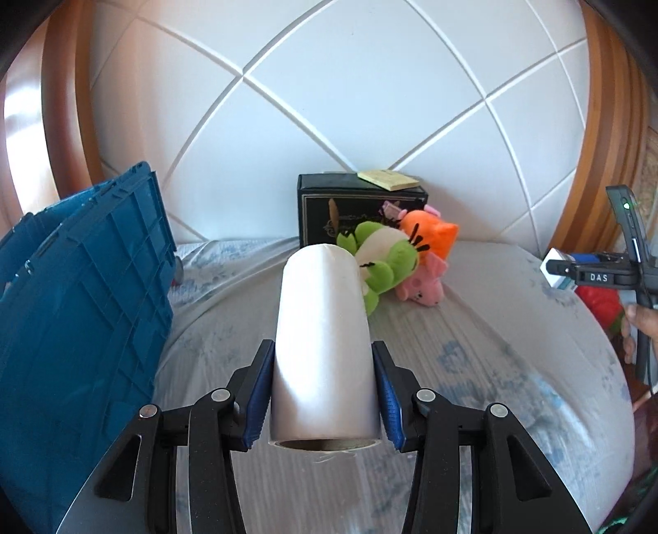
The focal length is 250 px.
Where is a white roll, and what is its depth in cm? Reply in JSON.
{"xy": [325, 345], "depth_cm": 10.0}
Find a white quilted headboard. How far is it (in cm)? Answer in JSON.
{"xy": [329, 102], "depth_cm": 47.1}
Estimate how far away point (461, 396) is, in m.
0.344
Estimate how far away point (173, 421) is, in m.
0.064
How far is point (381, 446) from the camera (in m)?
0.294
